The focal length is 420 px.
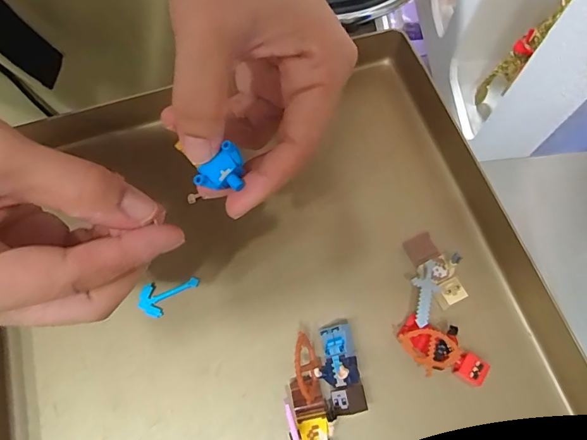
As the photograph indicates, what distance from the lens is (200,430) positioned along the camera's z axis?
0.21m

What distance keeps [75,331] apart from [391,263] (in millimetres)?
180

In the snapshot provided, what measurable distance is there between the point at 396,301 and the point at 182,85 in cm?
15.8

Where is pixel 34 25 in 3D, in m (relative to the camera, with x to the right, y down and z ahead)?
(-0.194, -0.146, 0.311)

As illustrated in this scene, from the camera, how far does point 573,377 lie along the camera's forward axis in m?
0.20

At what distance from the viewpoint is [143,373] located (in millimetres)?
219

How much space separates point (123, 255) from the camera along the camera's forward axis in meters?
0.14

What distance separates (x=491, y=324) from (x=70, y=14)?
0.37 metres

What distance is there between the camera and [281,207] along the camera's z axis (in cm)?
25.4

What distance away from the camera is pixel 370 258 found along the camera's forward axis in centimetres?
24.1

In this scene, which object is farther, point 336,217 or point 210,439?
point 336,217

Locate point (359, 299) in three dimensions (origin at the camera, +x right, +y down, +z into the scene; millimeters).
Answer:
(37, 44, 232)

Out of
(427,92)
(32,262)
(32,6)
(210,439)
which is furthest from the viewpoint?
(32,6)

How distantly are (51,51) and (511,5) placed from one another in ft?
2.41

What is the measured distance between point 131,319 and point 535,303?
216 millimetres

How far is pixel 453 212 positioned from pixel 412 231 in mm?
29

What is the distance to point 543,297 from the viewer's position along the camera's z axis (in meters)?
0.21

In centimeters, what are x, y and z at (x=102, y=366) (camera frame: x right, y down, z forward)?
(-10.2, 7.9, 22.2)

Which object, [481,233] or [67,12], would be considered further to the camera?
[67,12]

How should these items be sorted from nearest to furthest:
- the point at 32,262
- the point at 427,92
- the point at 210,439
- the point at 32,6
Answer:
the point at 32,262
the point at 210,439
the point at 427,92
the point at 32,6

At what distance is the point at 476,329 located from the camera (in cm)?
22.8

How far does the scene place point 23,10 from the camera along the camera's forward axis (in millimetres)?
298

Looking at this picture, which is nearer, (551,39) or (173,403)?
(173,403)
